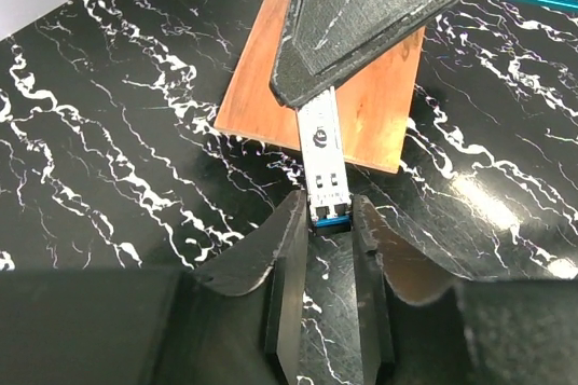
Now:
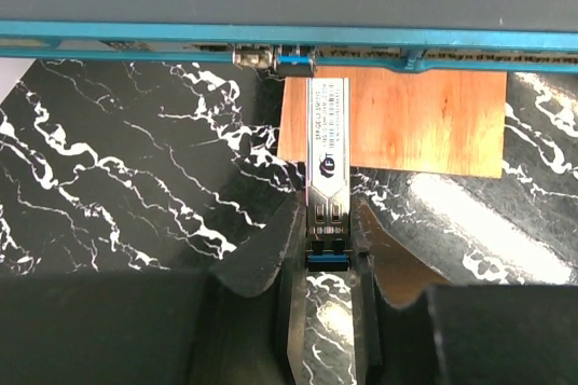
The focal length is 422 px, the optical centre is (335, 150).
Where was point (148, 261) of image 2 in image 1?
[71, 196]
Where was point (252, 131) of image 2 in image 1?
[198, 105]
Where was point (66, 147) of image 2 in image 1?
[31, 91]
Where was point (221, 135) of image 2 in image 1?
[171, 104]
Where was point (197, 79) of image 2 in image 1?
[164, 60]
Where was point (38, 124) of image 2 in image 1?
[13, 70]
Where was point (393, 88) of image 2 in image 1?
hidden
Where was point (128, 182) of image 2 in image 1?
[77, 128]
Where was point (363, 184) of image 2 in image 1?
[283, 162]
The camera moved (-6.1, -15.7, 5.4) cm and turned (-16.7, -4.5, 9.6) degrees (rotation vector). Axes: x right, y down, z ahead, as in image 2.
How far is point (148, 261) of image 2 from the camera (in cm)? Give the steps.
Same point in image 1: (71, 196)
Lens distortion: small
Corrected for the turn = (71, 196) rotated by (16.7, 4.5, -9.6) degrees = (116, 112)
Parallax in y = 112 − 261 = -149 px
Pixels from centre = 112 − 150 = -38 px
Depth = (focal length × move down − pixels from centre × move ahead) ÷ parallax = (422 × (-15.7) − (-38) × 5.4) ÷ (-149) = (-6625.4 − (-205.2)) ÷ (-149) = -6420.2 ÷ (-149) = 43.1 cm
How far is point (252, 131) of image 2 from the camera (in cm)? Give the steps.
Same point in image 1: (198, 105)
Lens distortion: small
Corrected for the turn = (198, 105) rotated by (16.7, 4.5, -9.6) degrees = (209, -1)
Parallax in y = -1 − 131 = -132 px
Pixels from centre = -1 − 150 = -151 px
Depth = (focal length × move down − pixels from centre × move ahead) ÷ parallax = (422 × (-15.7) − (-151) × 5.4) ÷ (-132) = (-6625.4 − (-815.4)) ÷ (-132) = -5810 ÷ (-132) = 44.0 cm
